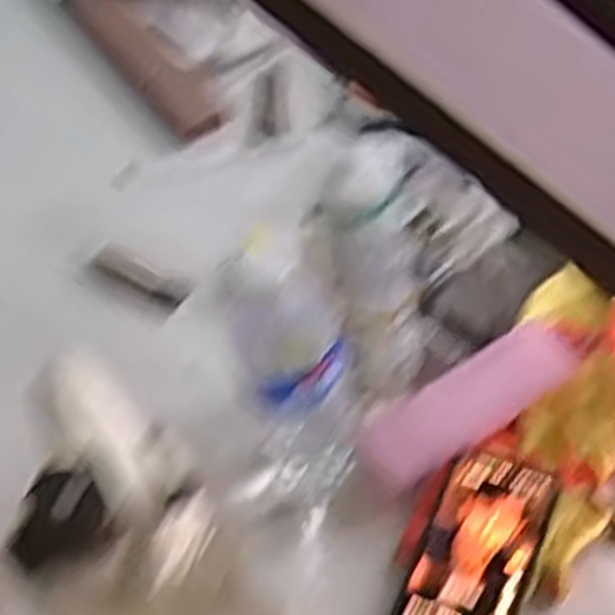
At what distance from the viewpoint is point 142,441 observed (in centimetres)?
46.5

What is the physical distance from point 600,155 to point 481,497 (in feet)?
1.36

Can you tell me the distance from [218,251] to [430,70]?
604 millimetres

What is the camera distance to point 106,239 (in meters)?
0.94

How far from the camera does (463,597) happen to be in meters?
0.65

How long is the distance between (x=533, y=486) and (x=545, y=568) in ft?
0.18

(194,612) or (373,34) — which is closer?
(373,34)

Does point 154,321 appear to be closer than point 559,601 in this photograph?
No

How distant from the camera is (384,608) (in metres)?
0.68

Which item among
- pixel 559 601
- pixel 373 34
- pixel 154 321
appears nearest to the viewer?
pixel 373 34

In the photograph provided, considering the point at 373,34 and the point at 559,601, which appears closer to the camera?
the point at 373,34

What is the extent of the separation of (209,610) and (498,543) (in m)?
0.19

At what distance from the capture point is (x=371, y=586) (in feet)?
2.25

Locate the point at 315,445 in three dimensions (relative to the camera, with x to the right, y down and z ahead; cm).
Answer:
(0.6, 9.6, 73.2)

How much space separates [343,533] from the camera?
721mm

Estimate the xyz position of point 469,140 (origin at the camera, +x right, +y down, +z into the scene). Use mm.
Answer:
(45, -46, 292)

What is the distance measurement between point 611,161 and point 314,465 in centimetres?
47.6

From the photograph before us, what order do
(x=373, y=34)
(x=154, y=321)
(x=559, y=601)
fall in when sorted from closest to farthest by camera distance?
(x=373, y=34) < (x=559, y=601) < (x=154, y=321)

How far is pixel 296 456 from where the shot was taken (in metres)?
0.73

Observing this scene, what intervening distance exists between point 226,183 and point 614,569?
0.46m

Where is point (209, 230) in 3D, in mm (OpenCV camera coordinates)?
(-79, -62, 897)

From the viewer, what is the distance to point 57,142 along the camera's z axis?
39.75 inches

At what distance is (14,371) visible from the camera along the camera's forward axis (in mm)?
840
